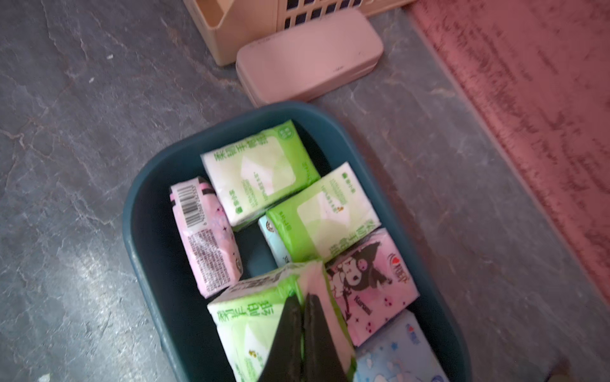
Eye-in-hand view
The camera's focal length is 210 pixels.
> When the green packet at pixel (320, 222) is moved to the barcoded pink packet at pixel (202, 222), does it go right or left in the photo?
left
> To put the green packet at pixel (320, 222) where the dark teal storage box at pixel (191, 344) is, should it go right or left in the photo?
left
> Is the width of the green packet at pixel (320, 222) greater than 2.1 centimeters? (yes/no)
yes
